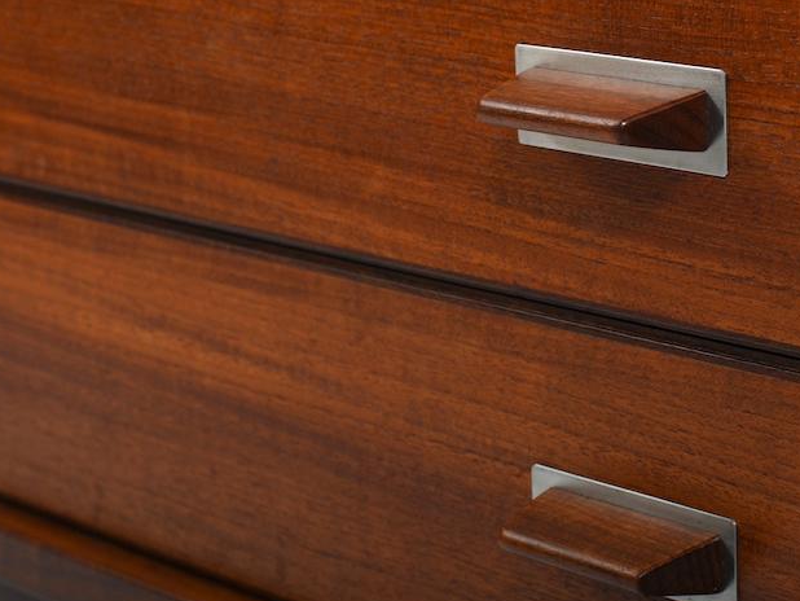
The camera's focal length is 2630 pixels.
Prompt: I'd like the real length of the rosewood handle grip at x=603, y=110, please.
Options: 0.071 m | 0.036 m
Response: 0.071 m

